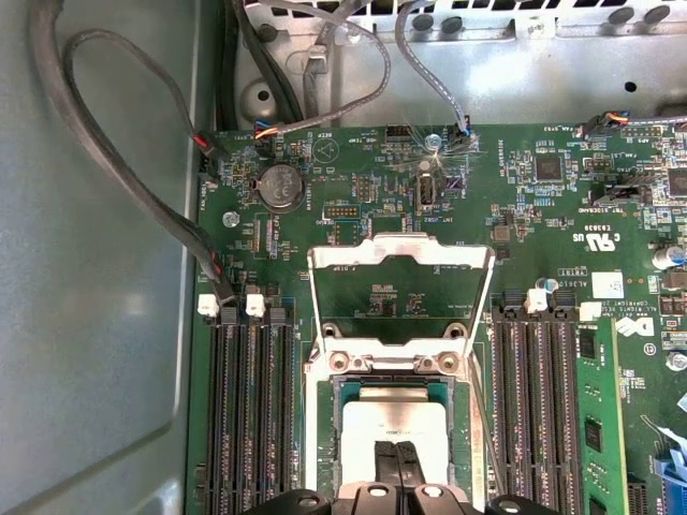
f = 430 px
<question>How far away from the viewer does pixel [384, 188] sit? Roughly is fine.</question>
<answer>Depth: 0.20 m.</answer>
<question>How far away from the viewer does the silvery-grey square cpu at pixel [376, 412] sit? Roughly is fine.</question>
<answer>Depth: 0.18 m.</answer>
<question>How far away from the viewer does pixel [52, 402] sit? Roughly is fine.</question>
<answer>Depth: 0.11 m.</answer>
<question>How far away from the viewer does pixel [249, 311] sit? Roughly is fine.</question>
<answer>Depth: 0.18 m.</answer>
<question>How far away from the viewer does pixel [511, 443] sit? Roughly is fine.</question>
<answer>Depth: 0.18 m.</answer>
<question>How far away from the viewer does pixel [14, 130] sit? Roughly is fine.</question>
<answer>Depth: 0.10 m.</answer>
